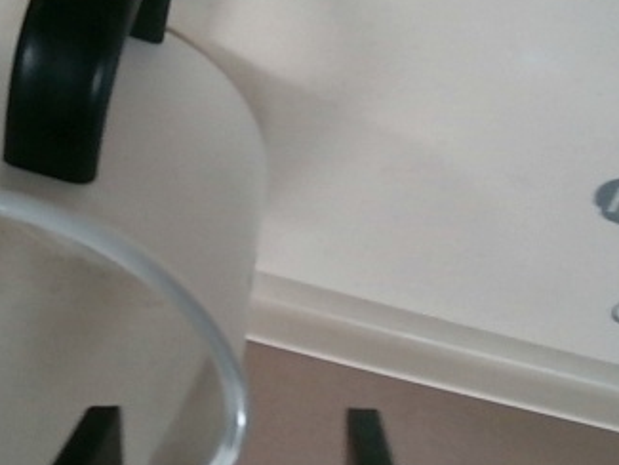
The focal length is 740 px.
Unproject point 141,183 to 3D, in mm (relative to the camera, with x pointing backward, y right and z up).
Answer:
(-131, -30, 9)

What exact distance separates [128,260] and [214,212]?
28 mm

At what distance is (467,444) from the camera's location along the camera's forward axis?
0.282 m

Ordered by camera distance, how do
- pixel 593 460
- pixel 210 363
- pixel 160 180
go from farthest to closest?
pixel 593 460 → pixel 210 363 → pixel 160 180

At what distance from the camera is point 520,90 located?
18.8 cm

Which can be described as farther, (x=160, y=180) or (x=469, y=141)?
(x=469, y=141)

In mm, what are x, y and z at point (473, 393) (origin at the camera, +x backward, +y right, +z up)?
(-252, 54, -54)

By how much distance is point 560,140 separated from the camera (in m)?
0.196

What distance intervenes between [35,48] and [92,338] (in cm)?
10.1

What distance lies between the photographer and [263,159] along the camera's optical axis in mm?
196

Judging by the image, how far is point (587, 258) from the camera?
222 millimetres

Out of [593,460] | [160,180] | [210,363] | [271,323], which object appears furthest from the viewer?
[593,460]

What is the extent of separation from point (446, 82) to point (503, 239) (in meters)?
0.055

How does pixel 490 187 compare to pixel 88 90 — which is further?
pixel 490 187

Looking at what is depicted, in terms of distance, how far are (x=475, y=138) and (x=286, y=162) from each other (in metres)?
0.051

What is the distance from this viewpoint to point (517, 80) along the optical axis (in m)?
0.186

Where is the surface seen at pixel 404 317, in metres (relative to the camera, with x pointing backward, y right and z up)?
(-0.243, 0.031, -0.027)

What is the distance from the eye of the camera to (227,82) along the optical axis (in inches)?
7.25

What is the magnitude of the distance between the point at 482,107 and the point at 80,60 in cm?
11.4

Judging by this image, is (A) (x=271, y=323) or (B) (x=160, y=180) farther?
(A) (x=271, y=323)

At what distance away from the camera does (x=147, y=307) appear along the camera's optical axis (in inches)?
7.83

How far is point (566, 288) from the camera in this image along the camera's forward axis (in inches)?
9.07

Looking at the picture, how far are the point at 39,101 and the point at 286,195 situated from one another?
105 millimetres
